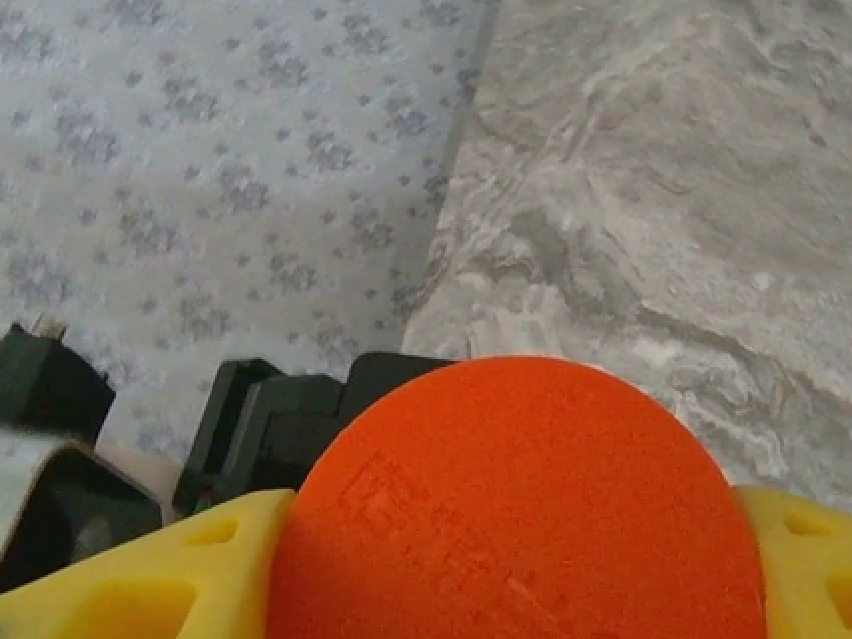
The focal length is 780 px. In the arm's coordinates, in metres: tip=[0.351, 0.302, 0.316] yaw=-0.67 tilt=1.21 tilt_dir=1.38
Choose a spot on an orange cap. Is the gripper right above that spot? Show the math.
Orange cap: pixel (513, 544)
Where the gripper would land: (510, 535)
Gap right in the image ≈ 0.016 m
Gap up in the image ≈ -0.004 m
Image right, in the arm's axes = (cos(yaw), sin(yaw)) = (cos(-0.67), sin(-0.67)) = (0.784, -0.621)
Image up, in the arm's axes = (-sin(yaw), cos(yaw)) = (0.621, 0.784)
Move = gap right × image right + gap up × image up = 0.016 × (0.784, -0.621) + (-0.004) × (0.621, 0.784) = (0.010, -0.013) m
Target = tip + move = (0.351, 0.302) + (0.010, -0.013) = (0.361, 0.289) m
Length of the move = √(0.010² + (-0.013)²) = 0.016 m
Lined up (within 0.02 m)? 0.016 < 0.02, so yes
